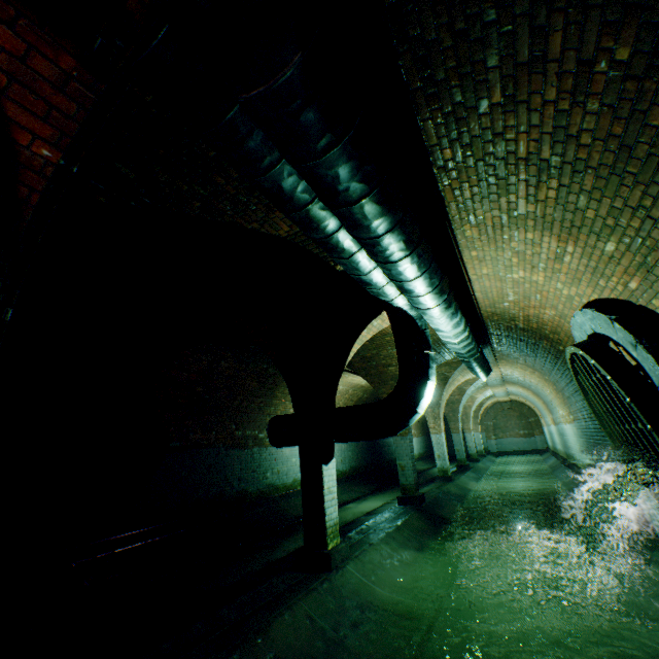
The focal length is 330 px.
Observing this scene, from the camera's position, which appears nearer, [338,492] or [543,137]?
[543,137]

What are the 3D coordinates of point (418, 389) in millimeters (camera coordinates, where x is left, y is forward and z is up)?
(-1428, 5281, -965)

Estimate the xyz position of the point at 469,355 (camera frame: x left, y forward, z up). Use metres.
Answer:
(-3.19, 7.54, -0.60)

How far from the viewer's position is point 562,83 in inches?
88.7

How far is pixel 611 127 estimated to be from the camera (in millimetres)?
2324

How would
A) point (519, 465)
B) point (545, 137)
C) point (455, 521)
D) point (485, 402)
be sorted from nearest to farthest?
point (545, 137) < point (455, 521) < point (519, 465) < point (485, 402)

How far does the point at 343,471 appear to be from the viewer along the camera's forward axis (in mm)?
16000

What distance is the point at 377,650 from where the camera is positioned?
3441mm

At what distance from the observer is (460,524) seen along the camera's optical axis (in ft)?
26.3

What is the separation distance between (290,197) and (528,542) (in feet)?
26.9

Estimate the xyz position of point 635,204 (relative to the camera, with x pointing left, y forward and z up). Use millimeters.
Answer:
(-2535, 2727, 1035)

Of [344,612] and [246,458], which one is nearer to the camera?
[344,612]

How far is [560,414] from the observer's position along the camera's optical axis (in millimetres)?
13742

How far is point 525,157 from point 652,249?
55.1 inches

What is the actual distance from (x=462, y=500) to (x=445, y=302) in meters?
8.87

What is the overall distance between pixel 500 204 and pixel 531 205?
0.32m

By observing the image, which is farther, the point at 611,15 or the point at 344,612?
the point at 344,612

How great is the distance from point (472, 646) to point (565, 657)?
89cm

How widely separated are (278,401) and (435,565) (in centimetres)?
762

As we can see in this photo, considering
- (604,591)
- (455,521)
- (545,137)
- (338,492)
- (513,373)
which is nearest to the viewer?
(545,137)

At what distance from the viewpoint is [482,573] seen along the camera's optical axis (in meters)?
5.51

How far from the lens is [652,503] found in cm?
469

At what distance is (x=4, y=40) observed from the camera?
140 centimetres
